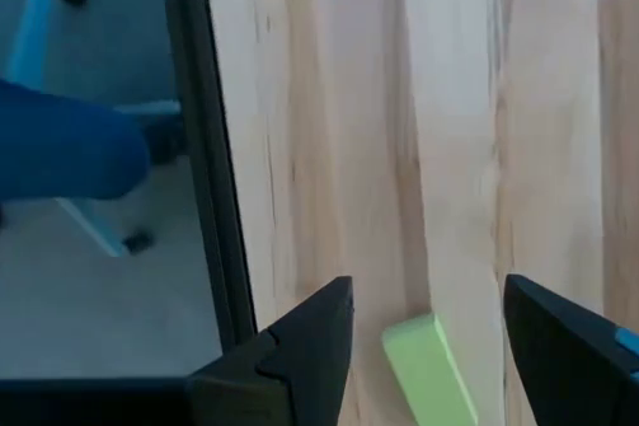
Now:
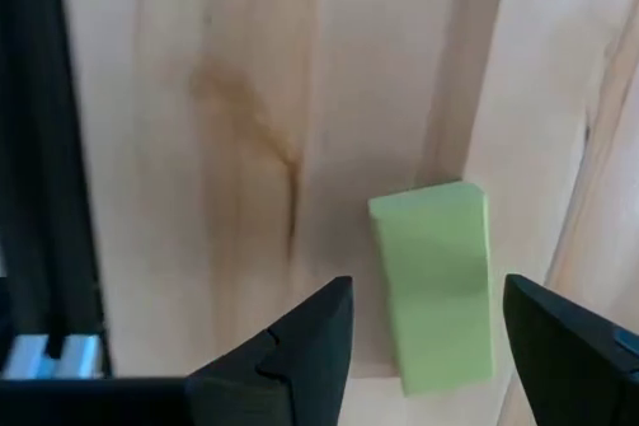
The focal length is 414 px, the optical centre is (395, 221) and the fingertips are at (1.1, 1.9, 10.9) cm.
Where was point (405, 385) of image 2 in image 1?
out of view
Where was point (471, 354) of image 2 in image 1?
[457, 414]
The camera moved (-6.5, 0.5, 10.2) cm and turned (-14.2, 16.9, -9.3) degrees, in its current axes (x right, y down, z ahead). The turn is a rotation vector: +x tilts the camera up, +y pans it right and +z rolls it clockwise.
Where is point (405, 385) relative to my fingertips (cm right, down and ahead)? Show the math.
In image 1: out of view, so can't triangulate
Depth by eye: about 13.4 cm
Right of the camera = (x - centre x) * depth / focal length = (405 - 395) * 13.4 / 414 = 0.3 cm
Down from the camera = (y - centre y) * depth / focal length = (385 - 221) * 13.4 / 414 = 5.3 cm
Offset = (right, down, depth) - fingertips = (0.3, 5.3, 13.4) - (1.1, 1.9, 10.9) = (-0.8, 3.4, 2.5) cm
Is that point where the fingertips would close? no
